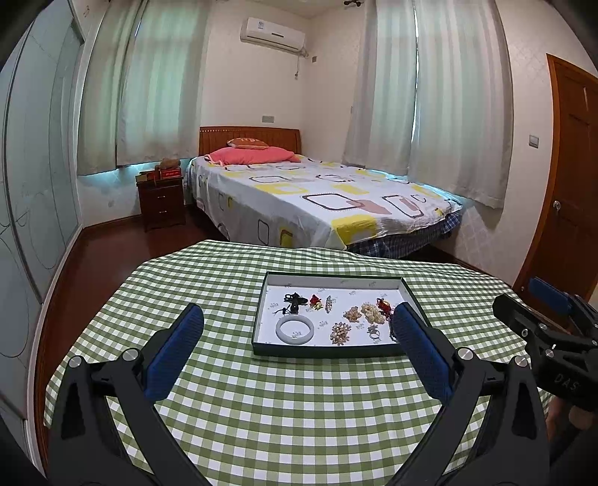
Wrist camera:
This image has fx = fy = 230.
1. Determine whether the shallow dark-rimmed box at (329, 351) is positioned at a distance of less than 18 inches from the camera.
Yep.
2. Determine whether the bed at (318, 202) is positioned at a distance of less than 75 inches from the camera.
Yep.
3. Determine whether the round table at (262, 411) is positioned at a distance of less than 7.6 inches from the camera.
Nope.
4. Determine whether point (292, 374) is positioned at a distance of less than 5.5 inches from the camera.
Nope.
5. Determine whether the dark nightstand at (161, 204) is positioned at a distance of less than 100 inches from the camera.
Yep.
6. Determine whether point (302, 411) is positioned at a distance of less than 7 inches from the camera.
Nope.
